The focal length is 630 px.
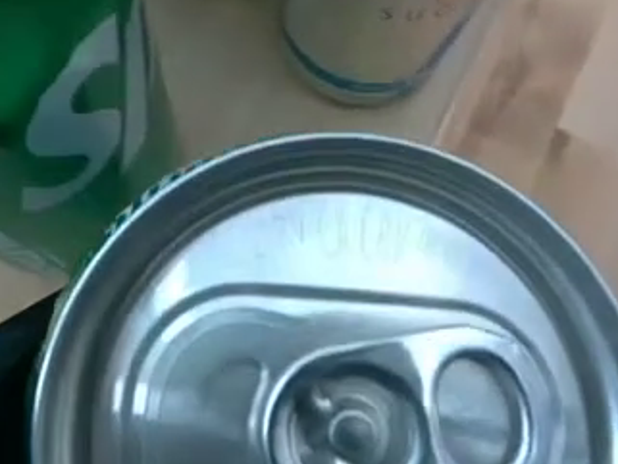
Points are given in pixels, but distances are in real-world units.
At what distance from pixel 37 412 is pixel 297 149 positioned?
4.0 cm

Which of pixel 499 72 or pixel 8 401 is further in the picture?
pixel 499 72

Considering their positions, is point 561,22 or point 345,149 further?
point 561,22

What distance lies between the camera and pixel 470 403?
0.064m

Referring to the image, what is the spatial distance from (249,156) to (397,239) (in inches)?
0.76

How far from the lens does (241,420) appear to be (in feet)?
0.206

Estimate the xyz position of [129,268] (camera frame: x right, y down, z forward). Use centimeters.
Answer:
(-2.0, 0.4, 6.8)

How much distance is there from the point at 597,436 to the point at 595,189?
30.3cm

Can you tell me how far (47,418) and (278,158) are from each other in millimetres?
38

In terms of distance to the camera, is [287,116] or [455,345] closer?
[455,345]

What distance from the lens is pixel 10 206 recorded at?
9.3cm

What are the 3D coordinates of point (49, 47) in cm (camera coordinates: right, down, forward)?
(-3.1, -2.2, 7.1)

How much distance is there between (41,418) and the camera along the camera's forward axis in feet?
0.203

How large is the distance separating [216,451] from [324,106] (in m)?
0.139

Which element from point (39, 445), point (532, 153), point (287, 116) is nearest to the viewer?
point (39, 445)

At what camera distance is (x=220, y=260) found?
0.069 meters

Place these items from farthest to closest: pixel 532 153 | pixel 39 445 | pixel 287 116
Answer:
pixel 532 153 > pixel 287 116 > pixel 39 445

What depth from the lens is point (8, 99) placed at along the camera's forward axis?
7.0 centimetres

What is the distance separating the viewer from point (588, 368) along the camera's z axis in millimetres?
74

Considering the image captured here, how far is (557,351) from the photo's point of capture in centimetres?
7.3

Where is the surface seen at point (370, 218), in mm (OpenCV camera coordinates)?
(7, -2, 73)

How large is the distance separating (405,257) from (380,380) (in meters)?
0.016

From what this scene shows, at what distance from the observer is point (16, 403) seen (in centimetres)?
7.0
